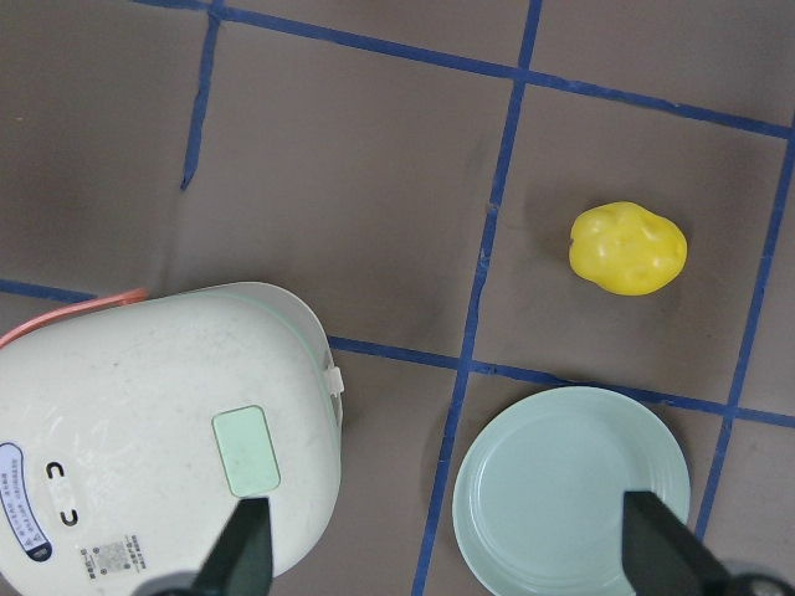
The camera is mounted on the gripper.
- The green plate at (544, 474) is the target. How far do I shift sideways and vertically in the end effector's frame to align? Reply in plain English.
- The gripper should go 0.110m to the right and 0.123m down.
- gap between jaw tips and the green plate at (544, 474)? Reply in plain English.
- That's about 0.359m.
